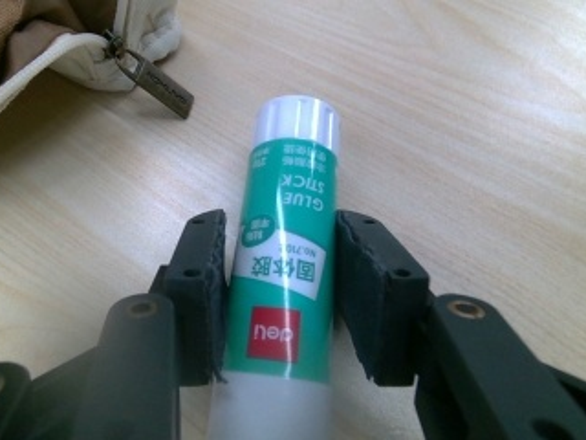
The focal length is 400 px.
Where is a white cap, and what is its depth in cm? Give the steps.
Position in the image: (297, 116)
Edge pixels: (258, 118), (338, 127)
Size in pixels = sqrt((338 - 258)^2 + (127 - 118)^2) = 81 px
Physical size: about 2.2 cm
Distance = focal length * physical size / size in pixels = 400 * 2.2 / 81 = 10.9 cm
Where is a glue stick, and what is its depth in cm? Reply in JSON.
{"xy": [271, 398], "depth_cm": 7.7}
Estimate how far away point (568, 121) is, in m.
0.137
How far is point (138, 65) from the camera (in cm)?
12.7
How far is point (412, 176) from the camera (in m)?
0.129
